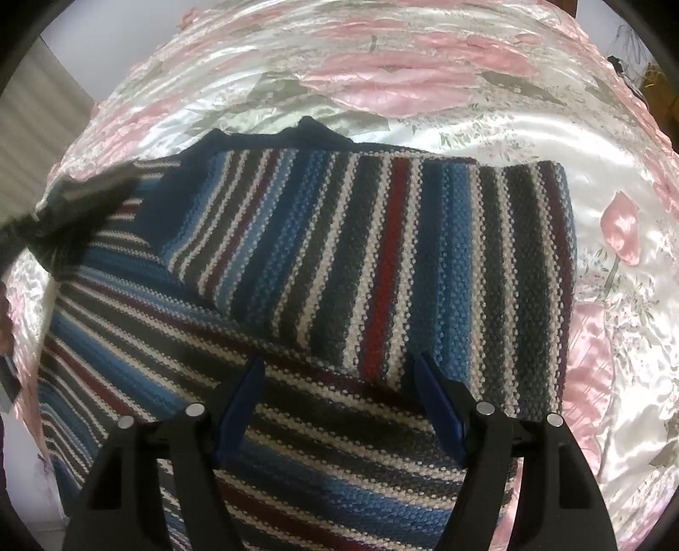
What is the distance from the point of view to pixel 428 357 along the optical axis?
0.106 meters

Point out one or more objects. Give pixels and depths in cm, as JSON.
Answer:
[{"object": "bedspread", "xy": [425, 85], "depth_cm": 21.5}, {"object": "sweater", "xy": [340, 263], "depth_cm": 16.0}]

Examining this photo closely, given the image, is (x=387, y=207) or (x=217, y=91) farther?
(x=217, y=91)

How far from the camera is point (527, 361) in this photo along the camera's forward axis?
0.101 meters

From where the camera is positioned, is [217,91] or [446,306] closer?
[446,306]

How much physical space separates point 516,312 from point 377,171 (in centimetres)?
13.2

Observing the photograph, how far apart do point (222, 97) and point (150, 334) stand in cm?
31.6

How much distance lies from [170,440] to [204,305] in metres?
0.130

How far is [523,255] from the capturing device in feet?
0.389

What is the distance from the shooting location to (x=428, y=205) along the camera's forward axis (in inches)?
6.13

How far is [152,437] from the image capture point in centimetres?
5.8

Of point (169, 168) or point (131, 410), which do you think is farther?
point (169, 168)

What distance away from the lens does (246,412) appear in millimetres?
86

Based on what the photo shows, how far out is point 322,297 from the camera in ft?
0.502

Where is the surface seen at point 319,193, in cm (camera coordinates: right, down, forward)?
(-1.5, -6.8, 17.9)

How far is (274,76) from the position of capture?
0.261 m

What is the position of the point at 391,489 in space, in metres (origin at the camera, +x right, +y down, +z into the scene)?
(0.028, 0.108, 0.107)

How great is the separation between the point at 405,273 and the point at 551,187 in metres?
0.115
